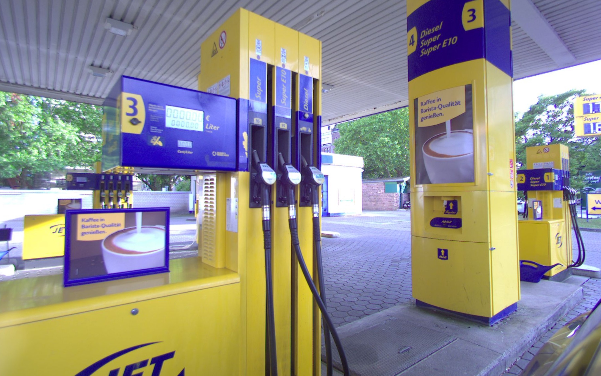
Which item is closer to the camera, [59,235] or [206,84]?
[206,84]

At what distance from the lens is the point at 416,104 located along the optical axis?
12.4ft

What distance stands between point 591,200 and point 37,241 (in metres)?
25.3

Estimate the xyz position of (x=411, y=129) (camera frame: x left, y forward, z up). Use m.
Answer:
(-1.33, 3.86, 0.67)

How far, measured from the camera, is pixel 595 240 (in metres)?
12.0

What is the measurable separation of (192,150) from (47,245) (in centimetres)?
714

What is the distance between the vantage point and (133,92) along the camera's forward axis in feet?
4.29

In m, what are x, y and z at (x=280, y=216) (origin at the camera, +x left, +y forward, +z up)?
(0.68, 10.71, -0.92)

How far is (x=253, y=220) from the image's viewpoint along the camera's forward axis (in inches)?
768

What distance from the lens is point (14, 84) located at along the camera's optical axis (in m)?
9.78

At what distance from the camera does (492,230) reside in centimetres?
1527

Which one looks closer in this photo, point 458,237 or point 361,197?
point 458,237

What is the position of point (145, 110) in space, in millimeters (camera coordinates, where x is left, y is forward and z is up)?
(660, 1355, 316)

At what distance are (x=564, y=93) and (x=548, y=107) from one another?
1389 mm

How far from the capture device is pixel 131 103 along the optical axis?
1.32 meters

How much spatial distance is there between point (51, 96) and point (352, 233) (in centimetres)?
1142

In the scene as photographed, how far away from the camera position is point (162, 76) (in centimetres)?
122

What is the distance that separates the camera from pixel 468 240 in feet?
36.3

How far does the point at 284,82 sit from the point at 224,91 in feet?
1.69

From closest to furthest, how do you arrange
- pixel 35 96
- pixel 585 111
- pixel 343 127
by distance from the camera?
pixel 35 96
pixel 585 111
pixel 343 127

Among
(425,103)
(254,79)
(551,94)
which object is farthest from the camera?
(551,94)

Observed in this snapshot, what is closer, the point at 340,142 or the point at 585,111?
the point at 585,111

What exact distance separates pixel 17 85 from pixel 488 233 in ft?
58.8
